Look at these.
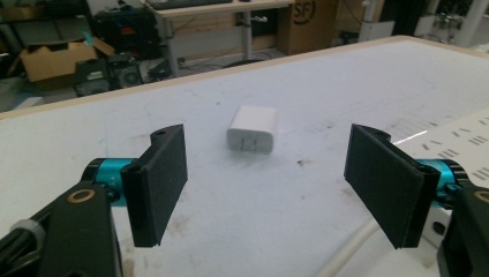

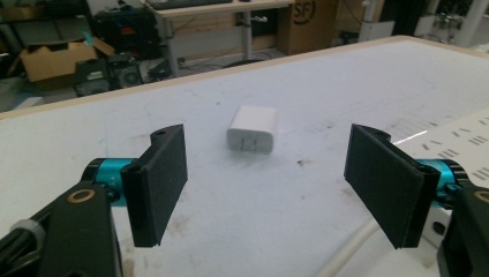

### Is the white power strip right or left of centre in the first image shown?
right

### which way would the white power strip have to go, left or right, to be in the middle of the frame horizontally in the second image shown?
left

